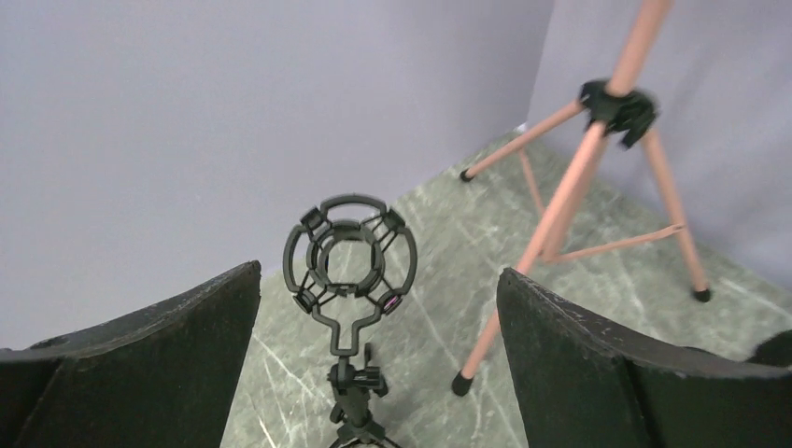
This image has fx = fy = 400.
Can you tell me the distance from the gripper's fingers to the stand near <619, 106>? (Unit: cm)
=> It's 28.3 centimeters.
